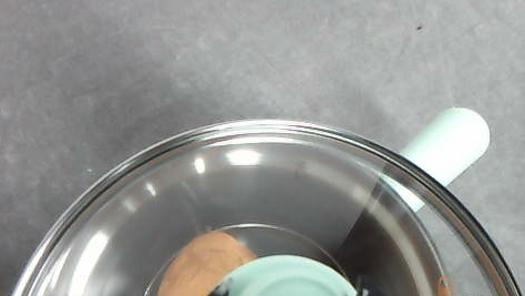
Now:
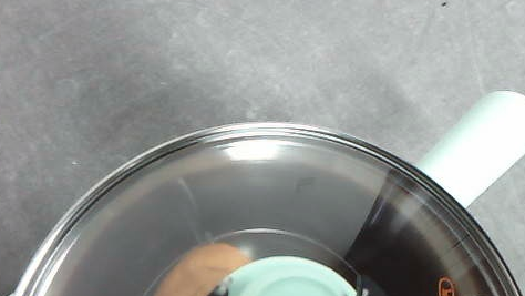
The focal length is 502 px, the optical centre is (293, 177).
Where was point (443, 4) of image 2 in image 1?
[418, 28]
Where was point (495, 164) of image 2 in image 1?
[449, 166]
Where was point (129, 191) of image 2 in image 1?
moved
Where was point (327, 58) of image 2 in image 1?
[314, 76]
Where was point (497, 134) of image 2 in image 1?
[451, 141]
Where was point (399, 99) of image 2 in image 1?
[378, 112]
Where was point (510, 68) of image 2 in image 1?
[477, 84]
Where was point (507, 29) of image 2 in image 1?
[476, 50]
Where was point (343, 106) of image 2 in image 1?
[328, 120]
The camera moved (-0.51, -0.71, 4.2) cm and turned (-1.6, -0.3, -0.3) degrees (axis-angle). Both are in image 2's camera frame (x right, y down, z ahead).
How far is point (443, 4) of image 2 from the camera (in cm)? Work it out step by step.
In image 1: (418, 28)
Lens distortion: small
Corrected for the turn = (418, 28) rotated by (1.6, 0.3, 0.3) degrees = (423, 13)
Shift in x = 423 − 443 = -20 px
Pixels from centre = 423 − 293 = 130 px
Depth = (focal length × move right − pixels from centre × move ahead) / shift = (502 × (-0.51) − 130 × 4.2) / (-20) = (-256.02 − 546) / (-20) = -802.02 / (-20) = 40.1 cm
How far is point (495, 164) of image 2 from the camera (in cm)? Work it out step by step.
In image 1: (449, 166)
Lens distortion: small
Corrected for the turn = (449, 166) rotated by (1.6, 0.3, 0.3) degrees = (452, 153)
Shift in x = 452 − 495 = -43 px
Pixels from centre = 452 − 293 = 159 px
Depth = (focal length × move right − pixels from centre × move ahead) / shift = (502 × (-0.51) − 159 × 4.2) / (-43) = (-256.02 − 667.8) / (-43) = -923.82 / (-43) = 21.5 cm
